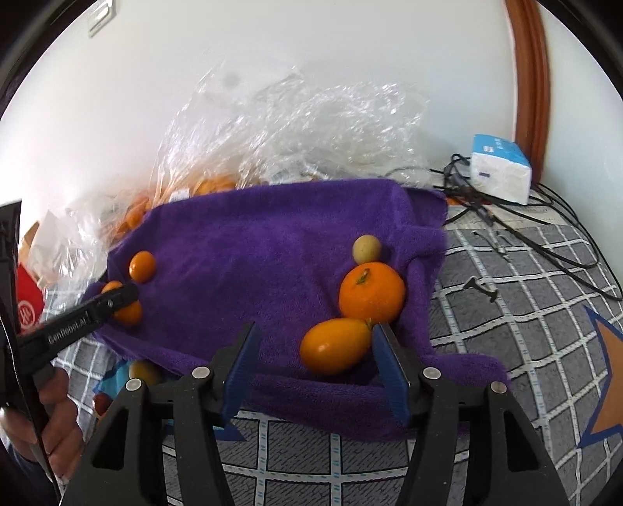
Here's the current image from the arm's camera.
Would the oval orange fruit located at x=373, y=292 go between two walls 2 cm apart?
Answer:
nope
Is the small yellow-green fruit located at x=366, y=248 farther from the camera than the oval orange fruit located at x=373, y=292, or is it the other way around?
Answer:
The small yellow-green fruit is more distant.
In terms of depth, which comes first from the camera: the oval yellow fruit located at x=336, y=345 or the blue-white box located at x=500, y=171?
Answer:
The oval yellow fruit is closer to the camera.
